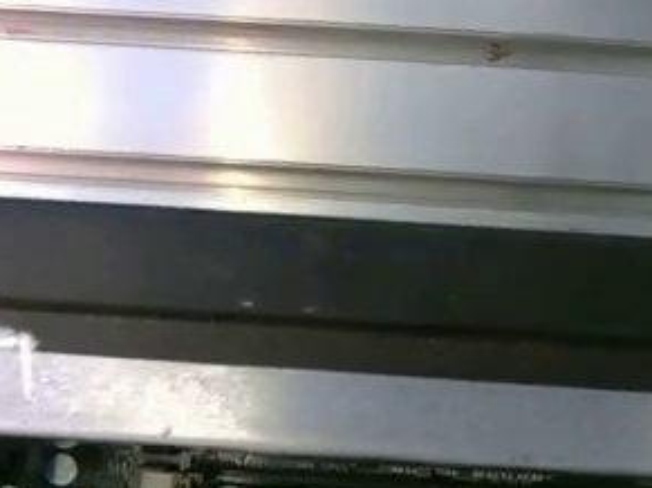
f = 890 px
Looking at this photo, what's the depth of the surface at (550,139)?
That's 24.6 cm.
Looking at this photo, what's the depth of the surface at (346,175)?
That's 25.4 cm.
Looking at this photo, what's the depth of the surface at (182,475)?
That's 20.5 cm.
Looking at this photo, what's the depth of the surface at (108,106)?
That's 26.3 cm.
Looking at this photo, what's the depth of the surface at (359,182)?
That's 25.3 cm.
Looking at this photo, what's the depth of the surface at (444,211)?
That's 24.8 cm.
